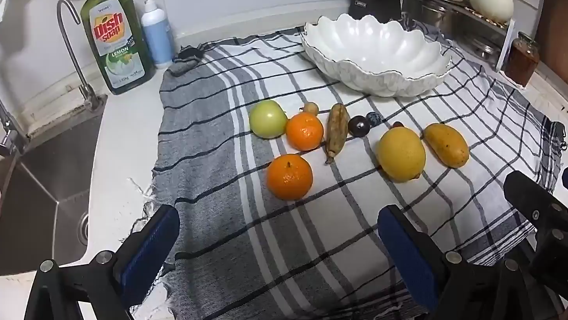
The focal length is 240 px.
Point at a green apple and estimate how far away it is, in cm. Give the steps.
Location: (266, 118)
Opposite edges: (256, 104), (278, 136)
Size in pixels = √((278 − 256)² + (136 − 104)²) = 39 px
Real size ≈ 4.7 cm
Distance = focal length × real size / size in pixels = 240 × 4.7 / 39 = 28.9 cm
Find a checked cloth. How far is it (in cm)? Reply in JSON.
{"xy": [256, 266], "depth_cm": 19.7}
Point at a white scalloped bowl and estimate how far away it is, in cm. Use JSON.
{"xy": [380, 59], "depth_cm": 45.1}
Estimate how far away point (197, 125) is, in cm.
33.2
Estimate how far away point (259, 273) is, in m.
0.192
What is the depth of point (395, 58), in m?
0.454
